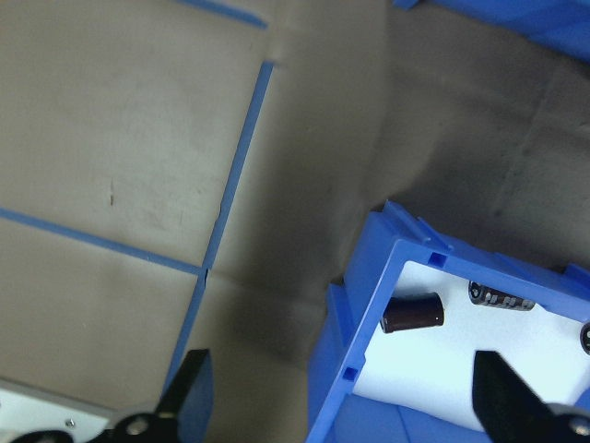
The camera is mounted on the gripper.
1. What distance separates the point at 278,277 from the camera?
15.2in
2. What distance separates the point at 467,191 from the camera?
14.1in
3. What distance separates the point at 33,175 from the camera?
14.3in
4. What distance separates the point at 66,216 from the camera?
14.7in
